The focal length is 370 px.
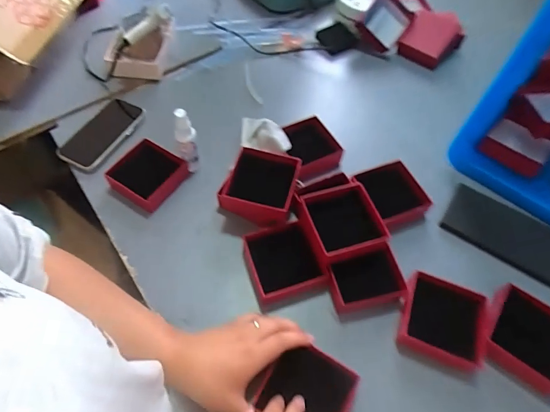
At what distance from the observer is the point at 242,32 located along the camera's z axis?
2.578ft

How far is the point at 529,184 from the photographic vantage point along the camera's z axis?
0.58 meters

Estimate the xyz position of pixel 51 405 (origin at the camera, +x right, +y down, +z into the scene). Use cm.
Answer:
(-13.8, 12.3, 23.1)

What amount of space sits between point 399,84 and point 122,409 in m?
0.74

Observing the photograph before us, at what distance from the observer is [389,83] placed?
775 millimetres

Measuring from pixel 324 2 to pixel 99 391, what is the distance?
886 mm

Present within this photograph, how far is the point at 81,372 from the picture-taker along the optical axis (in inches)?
10.11

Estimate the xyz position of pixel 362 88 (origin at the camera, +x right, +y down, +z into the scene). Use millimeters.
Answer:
(184, -249, 774)

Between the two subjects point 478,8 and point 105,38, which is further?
point 478,8

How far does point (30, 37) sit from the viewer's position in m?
0.57

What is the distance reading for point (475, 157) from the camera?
59.1cm

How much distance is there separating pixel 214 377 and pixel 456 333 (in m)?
0.34

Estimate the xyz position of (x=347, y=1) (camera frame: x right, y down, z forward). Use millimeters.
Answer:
(160, -456, 801)

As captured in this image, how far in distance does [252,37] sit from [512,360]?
0.70m

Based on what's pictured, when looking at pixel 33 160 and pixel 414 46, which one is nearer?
pixel 414 46

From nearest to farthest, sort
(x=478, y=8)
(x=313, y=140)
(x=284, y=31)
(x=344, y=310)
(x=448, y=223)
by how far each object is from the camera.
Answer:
(x=344, y=310) → (x=448, y=223) → (x=313, y=140) → (x=284, y=31) → (x=478, y=8)

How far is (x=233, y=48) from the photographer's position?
75.3cm

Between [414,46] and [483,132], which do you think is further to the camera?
[414,46]

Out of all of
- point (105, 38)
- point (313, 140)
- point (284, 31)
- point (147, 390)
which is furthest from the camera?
point (284, 31)

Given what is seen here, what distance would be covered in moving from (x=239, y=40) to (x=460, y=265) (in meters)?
0.59

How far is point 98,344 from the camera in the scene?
284mm

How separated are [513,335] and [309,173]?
0.35 meters

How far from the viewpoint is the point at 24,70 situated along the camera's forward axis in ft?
1.84
